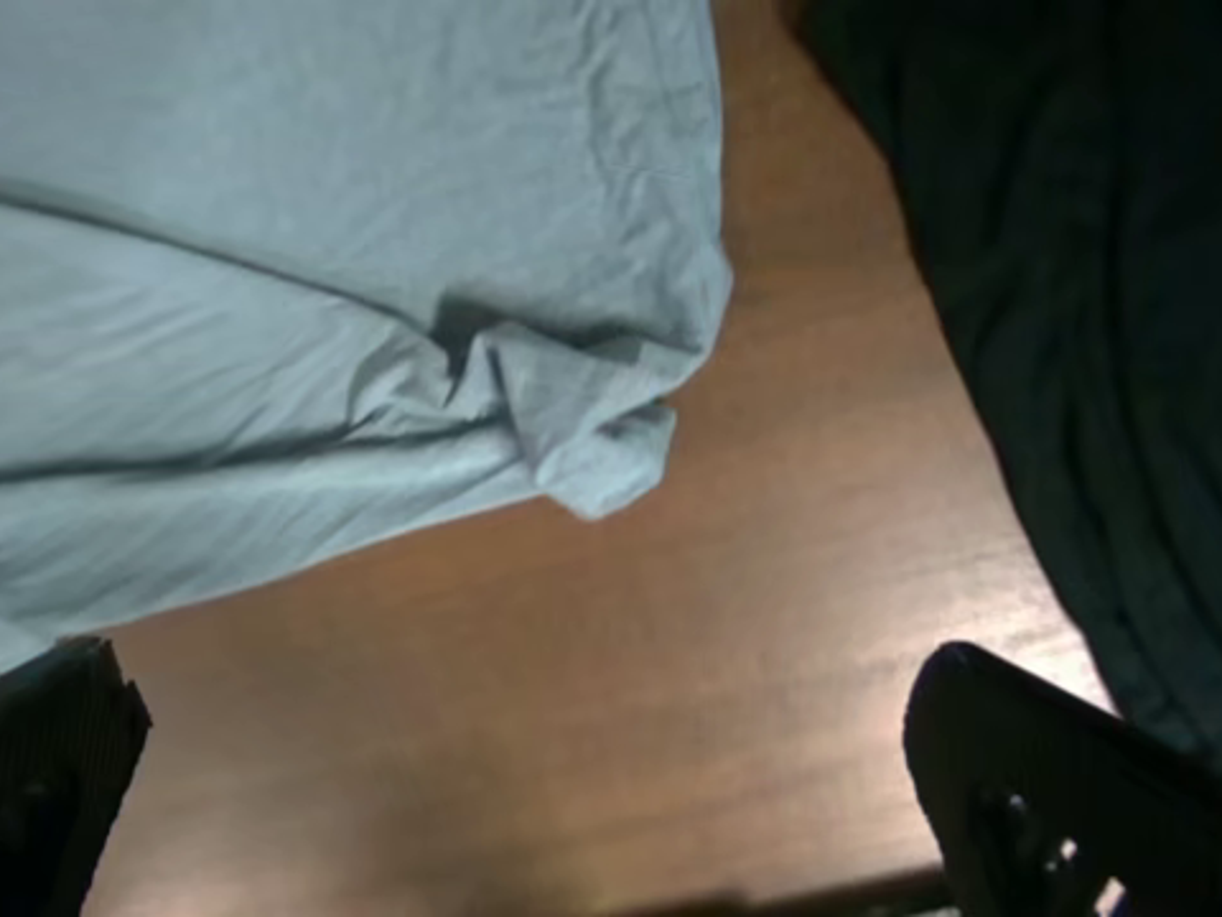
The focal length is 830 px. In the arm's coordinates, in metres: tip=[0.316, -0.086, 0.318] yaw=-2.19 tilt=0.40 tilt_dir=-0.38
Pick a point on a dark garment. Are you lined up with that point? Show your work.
Dark garment: at (1095, 126)
Spot straight below the gripper: (586, 506)
Offset right in the image: about 0.222 m
Offset up in the image: about 0.173 m
Image right, in the arm's axes = (cos(yaw), sin(yaw)) = (cos(-2.19), sin(-2.19)) = (-0.580, -0.814)
Image up, in the arm's axes = (-sin(yaw), cos(yaw)) = (0.814, -0.580)
Move = offset right * image right + offset up * image up = 0.222 * (-0.580, -0.814) + 0.173 * (0.814, -0.580) = (0.012, -0.281) m
New position = tip + move = (0.316, -0.086) + (0.012, -0.281) = (0.328, -0.367) m
Distance to move = sqrt(0.012^2 + (-0.281)^2) = 0.281 m
Lined up (within 0.02 m)? 0.281 >= 0.02, so no
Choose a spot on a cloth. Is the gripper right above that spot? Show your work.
Cloth: at (217, 284)
Spot straight below the gripper: (586, 506)
Offset right in the image: about -0.192 m
Offset up in the image: about 0.110 m
Image right, in the arm's axes = (cos(yaw), sin(yaw)) = (cos(-2.19), sin(-2.19)) = (-0.580, -0.814)
Image up, in the arm's axes = (-sin(yaw), cos(yaw)) = (0.814, -0.580)
Move = offset right * image right + offset up * image up = -0.192 * (-0.580, -0.814) + 0.110 * (0.814, -0.580) = (0.201, 0.092) m
New position = tip + move = (0.316, -0.086) + (0.201, 0.092) = (0.517, 0.006) m
Distance to move = sqrt(0.201^2 + 0.092^2) = 0.221 m
Lined up (within 0.02 m)? 0.221 >= 0.02, so no
